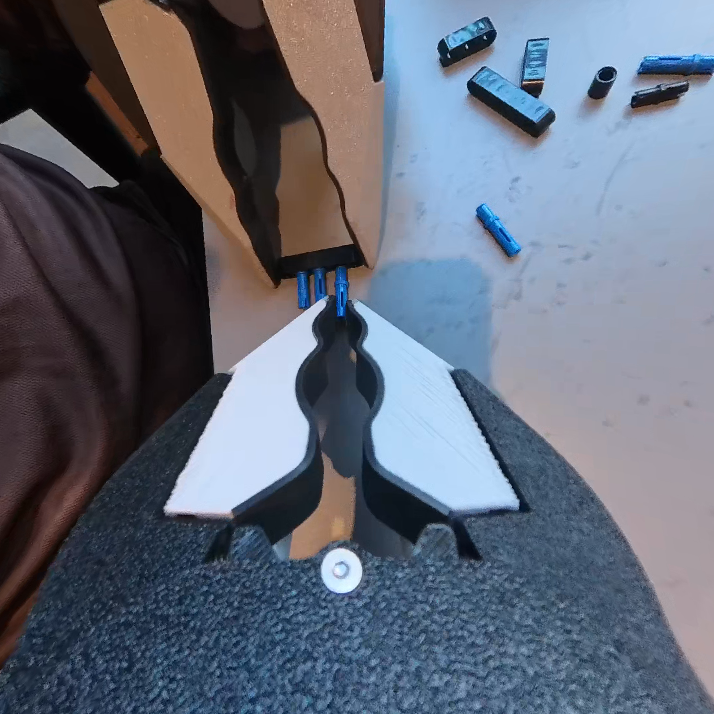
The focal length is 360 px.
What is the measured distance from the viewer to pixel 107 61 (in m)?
0.107

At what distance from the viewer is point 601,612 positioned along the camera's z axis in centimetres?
5.4

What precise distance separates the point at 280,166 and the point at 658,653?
0.644 ft

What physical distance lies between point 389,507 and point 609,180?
146 millimetres

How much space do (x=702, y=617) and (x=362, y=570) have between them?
129mm

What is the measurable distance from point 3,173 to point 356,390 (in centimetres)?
23.5

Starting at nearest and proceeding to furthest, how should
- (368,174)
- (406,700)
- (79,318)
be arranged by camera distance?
1. (406,700)
2. (368,174)
3. (79,318)

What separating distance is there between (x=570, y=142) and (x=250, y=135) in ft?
0.467

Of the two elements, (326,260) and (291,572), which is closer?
(291,572)

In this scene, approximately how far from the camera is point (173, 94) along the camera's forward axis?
11.1 centimetres

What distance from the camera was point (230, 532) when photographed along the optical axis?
6.2 centimetres

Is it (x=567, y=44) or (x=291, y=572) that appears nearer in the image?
(x=291, y=572)

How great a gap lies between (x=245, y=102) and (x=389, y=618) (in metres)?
0.225

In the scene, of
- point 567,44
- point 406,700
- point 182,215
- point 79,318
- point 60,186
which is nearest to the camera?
point 406,700

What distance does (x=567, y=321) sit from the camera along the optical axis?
13.5 cm

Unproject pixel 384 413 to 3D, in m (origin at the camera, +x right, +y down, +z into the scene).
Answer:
(0.006, 0.013, 0.085)

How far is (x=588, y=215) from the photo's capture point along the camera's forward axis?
0.137 m

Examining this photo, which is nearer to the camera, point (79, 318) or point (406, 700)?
point (406, 700)

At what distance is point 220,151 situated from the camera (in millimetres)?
122

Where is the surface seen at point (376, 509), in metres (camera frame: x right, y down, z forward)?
(0.004, 0.032, 0.078)

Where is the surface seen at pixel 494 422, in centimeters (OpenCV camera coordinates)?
(3.1, 1.4, 8.3)

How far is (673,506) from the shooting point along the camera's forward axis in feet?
0.399

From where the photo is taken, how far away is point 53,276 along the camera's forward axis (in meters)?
0.185
